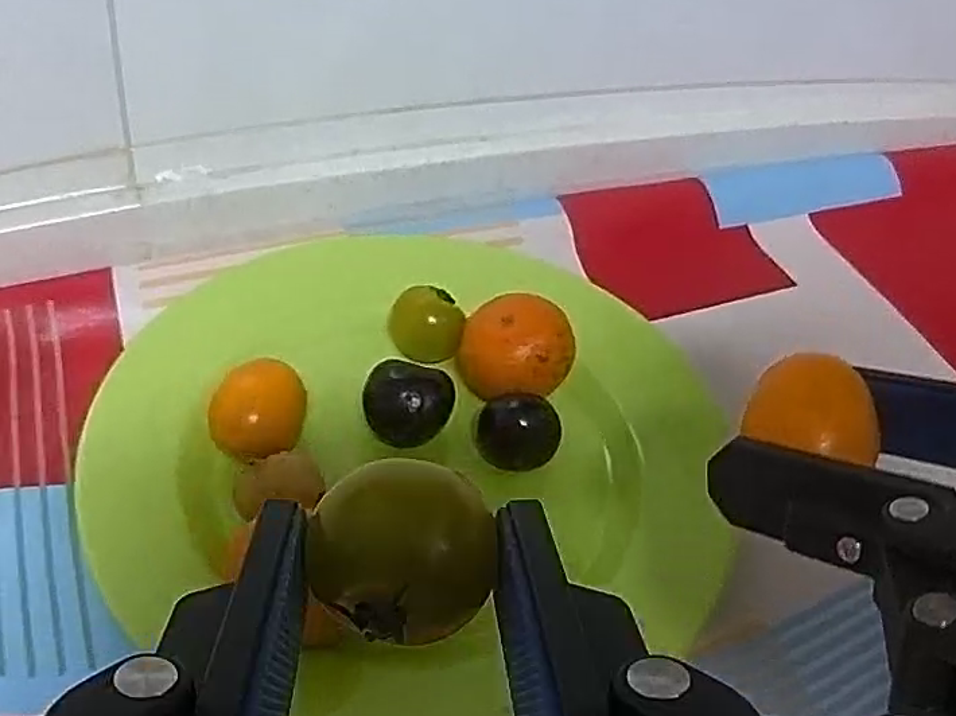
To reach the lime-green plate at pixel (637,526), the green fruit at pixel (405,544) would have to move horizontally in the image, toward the right.
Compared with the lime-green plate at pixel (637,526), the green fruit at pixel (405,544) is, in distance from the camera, closer.
